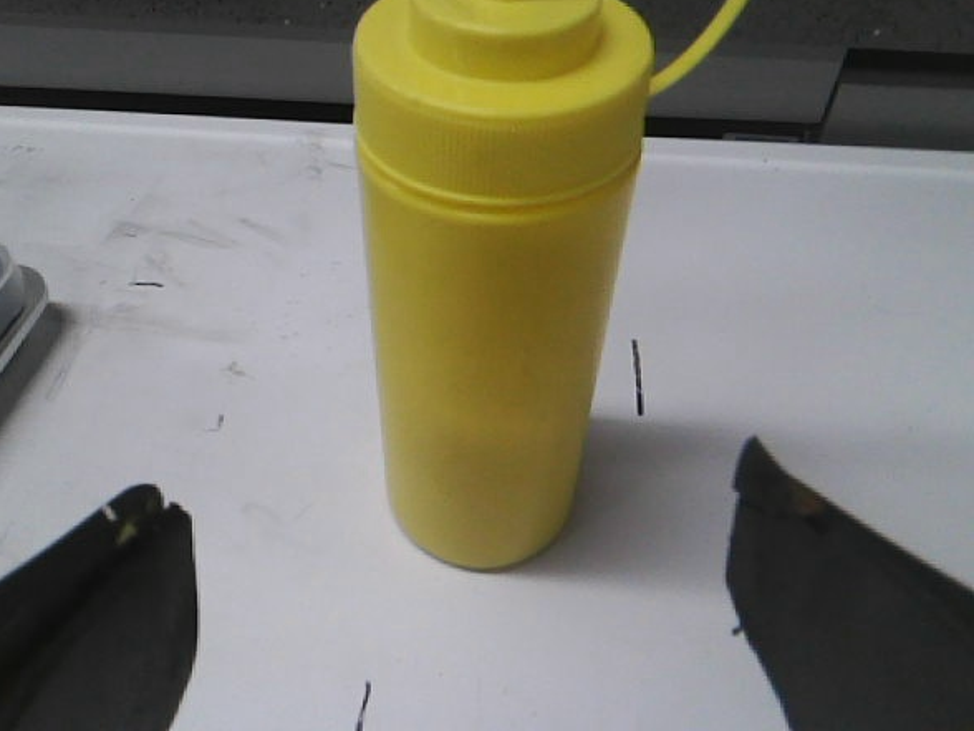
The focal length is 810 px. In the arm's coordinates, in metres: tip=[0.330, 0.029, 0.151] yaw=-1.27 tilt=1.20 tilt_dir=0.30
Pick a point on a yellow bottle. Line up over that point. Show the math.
Yellow bottle: pixel (504, 72)
Going straight down, the gripper lands: below the picture
Error right in the picture ~ 0.011 m
Error up in the picture ~ 0.075 m
Picture right, in the arm's axes = (cos(yaw), sin(yaw)) = (cos(-1.27), sin(-1.27)) = (0.296, -0.955)
Picture up, in the arm's axes = (-sin(yaw), cos(yaw)) = (0.955, 0.296)
Move = error right * picture right + error up * picture up = 0.011 * (0.296, -0.955) + 0.075 * (0.955, 0.296) = (0.075, 0.012) m
Target = tip + move = (0.330, 0.029) + (0.075, 0.012) = (0.405, 0.041) m
Distance to move = sqrt(0.075**2 + 0.012**2) = 0.076 m
Lined up already (within 0.02 m)? 0.076 >= 0.02, so no
